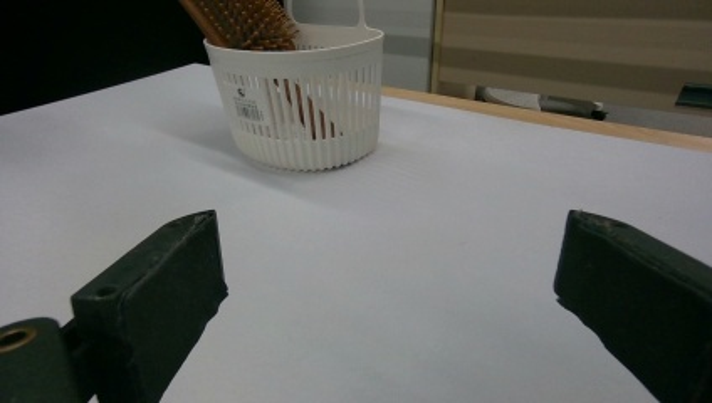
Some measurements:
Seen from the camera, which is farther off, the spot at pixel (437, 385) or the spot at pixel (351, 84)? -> Probably the spot at pixel (351, 84).
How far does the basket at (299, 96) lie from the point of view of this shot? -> That's 10.9 in.
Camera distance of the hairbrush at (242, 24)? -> I'd say 12.5 in.
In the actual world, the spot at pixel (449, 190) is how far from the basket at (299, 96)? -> They're about 5.3 in apart.
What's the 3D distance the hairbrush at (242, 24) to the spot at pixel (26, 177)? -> Just about 9.5 in.
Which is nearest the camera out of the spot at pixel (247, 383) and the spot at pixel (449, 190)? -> Going with the spot at pixel (247, 383).
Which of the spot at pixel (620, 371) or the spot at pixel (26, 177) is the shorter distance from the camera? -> The spot at pixel (620, 371) is closer to the camera.
